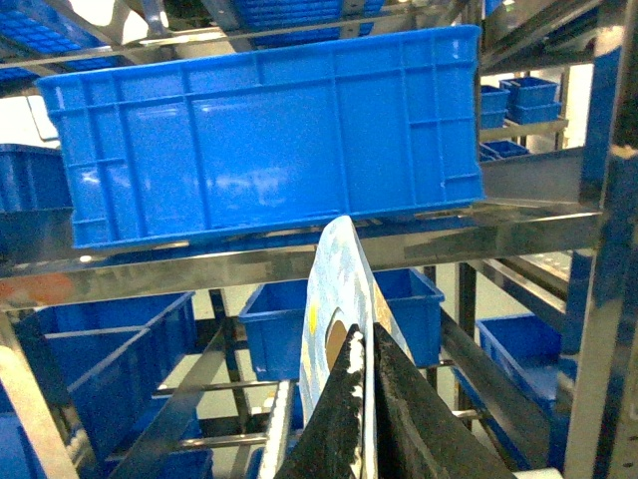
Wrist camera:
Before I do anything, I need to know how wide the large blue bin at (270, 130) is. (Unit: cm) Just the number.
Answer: 16.2
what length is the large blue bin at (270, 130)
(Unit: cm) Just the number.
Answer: 39.0
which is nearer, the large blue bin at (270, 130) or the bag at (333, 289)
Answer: bag
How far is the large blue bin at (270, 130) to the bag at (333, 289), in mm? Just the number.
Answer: 262
